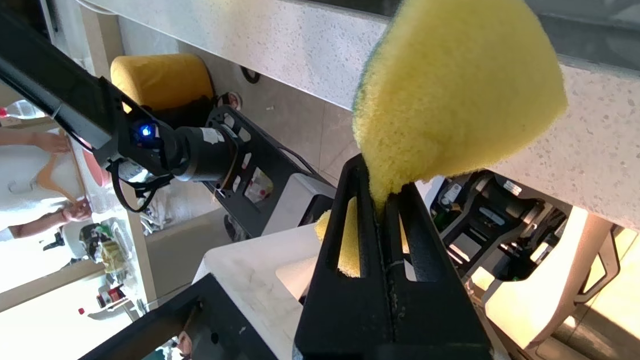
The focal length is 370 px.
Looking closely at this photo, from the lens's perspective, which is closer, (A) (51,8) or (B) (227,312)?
(B) (227,312)

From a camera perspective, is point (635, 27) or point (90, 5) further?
point (90, 5)

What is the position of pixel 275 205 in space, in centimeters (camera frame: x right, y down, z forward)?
(-6.7, 3.9, 56.9)

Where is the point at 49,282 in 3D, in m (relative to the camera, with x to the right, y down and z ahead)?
(-2.526, 0.956, 3.537)

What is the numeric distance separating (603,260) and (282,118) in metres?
1.474

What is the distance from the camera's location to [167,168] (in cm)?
53.6

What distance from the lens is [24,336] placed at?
3224 mm

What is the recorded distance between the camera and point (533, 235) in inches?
41.12

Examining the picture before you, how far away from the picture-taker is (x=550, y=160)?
0.276 m

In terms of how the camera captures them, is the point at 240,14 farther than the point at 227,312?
Yes

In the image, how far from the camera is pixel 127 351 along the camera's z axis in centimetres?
25.8

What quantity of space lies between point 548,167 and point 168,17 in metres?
0.647

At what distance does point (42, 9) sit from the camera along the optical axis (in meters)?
1.148

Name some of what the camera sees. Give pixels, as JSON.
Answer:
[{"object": "sponge", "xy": [458, 91]}]

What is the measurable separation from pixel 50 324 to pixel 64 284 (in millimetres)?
367

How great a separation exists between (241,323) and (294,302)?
2.07 inches

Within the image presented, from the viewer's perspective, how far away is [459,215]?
3.233 ft

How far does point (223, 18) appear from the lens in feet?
1.752
